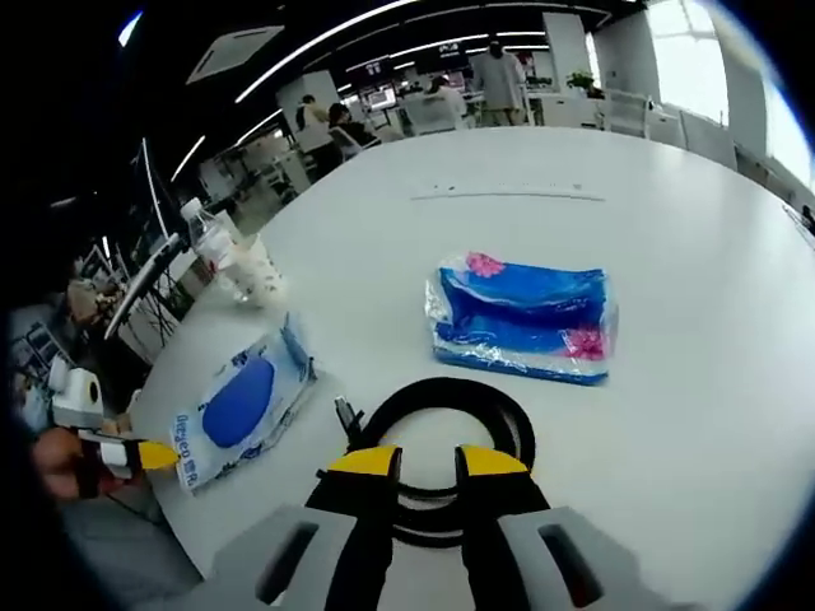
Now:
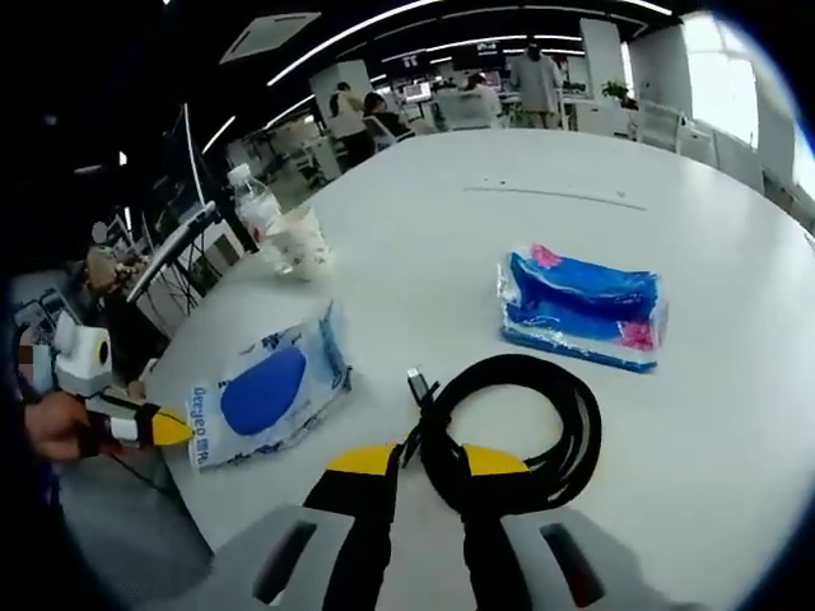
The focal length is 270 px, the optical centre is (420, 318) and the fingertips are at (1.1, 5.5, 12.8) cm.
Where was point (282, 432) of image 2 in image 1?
[262, 432]
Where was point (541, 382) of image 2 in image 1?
[471, 403]
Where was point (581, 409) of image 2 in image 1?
[512, 428]
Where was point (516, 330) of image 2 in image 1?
[447, 349]
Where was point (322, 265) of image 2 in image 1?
[274, 292]
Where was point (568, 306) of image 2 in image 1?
[505, 318]
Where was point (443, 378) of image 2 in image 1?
[377, 402]
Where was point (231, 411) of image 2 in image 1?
[212, 428]
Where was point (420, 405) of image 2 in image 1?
[348, 433]
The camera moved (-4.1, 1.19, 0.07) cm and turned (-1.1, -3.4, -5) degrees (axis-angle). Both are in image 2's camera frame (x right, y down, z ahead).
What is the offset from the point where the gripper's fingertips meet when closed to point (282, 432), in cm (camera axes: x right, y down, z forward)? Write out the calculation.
Match in image 1: (262, 432)
Lens distortion: too large to triangulate
Estimated depth ≈ 17.9 cm
Right of the camera ≈ -10.9 cm
Down from the camera ≈ 9.0 cm
Offset = (right, down, depth) − fingertips = (-10.9, 9.0, 17.9) − (1.1, 5.5, 12.8) = (-12.0, 3.5, 5.1) cm
Is that point where the fingertips would close? no
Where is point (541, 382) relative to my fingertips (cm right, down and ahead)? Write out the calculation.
Match in image 1: (471, 403)
Lens distortion: too large to triangulate
Estimated depth ≈ 15.8 cm
Right of the camera ≈ 7.8 cm
Down from the camera ≈ 4.1 cm
Offset = (right, down, depth) − fingertips = (7.8, 4.1, 15.8) − (1.1, 5.5, 12.8) = (6.7, -1.4, 3.0) cm
Is that point where the fingertips would close? no
